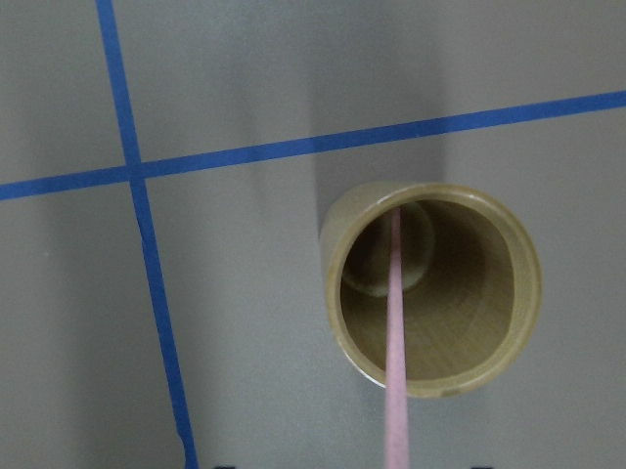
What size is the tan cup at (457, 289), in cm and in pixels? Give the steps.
Physical span ≈ 7.9 cm
Opposite edges: (326, 289), (540, 289)
Apparent span = 540 - 326 = 214 px
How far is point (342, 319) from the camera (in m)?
0.173
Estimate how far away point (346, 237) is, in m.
0.164
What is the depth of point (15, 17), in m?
0.276
